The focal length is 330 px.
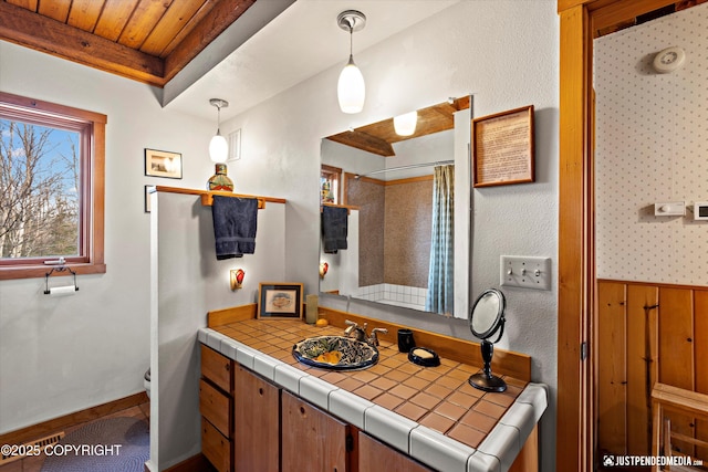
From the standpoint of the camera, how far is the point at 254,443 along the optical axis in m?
1.42

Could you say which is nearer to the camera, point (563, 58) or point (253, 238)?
point (563, 58)

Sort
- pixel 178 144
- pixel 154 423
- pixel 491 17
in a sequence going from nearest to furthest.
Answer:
1. pixel 491 17
2. pixel 154 423
3. pixel 178 144

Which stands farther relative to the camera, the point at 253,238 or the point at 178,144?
the point at 178,144

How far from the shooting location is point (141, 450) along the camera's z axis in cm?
200

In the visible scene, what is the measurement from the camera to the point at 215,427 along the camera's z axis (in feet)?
5.53

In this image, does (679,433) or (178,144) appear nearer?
(679,433)

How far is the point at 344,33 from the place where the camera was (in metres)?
1.62

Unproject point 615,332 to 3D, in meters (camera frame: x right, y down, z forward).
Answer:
(1.65, 0.61, 2.07)

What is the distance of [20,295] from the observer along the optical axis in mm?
2049

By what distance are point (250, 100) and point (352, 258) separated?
1.47 m

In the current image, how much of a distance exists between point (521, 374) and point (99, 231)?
107 inches

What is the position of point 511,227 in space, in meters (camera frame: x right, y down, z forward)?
(0.61, -0.03, 1.26)

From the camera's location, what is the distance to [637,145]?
196 cm

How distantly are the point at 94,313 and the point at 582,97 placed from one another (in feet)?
9.96

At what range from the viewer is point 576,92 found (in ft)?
3.62

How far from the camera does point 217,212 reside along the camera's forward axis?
181 cm

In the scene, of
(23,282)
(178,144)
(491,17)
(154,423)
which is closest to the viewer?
(491,17)

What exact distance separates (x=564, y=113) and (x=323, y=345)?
133 centimetres

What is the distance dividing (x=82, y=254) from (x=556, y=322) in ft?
9.55

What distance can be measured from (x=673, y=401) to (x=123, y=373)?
3429mm

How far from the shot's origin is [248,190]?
261 centimetres

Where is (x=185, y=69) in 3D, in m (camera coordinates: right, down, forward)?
(-1.19, -1.18, 2.31)
